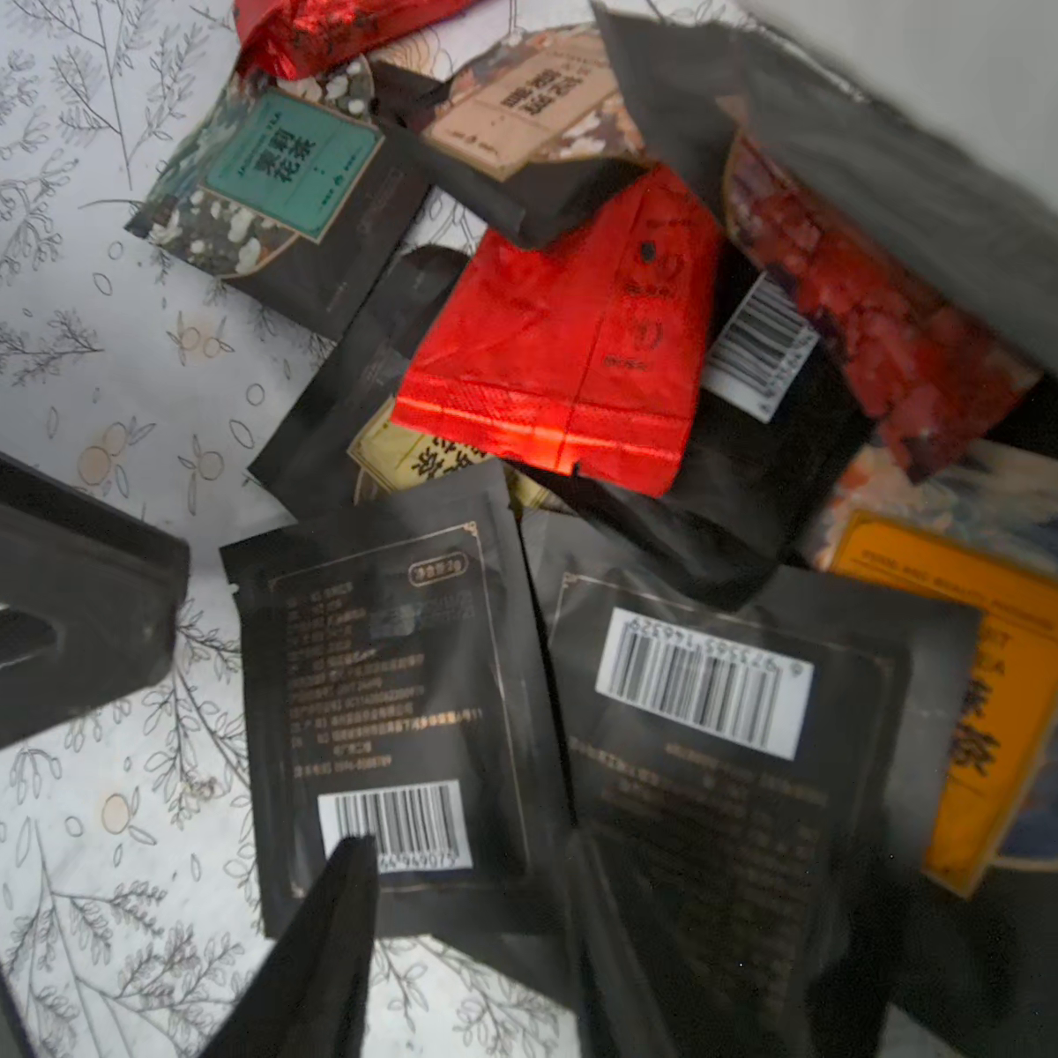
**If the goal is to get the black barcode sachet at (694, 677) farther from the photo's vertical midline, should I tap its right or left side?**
Left.

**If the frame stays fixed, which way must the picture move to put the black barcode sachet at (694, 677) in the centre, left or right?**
Left.

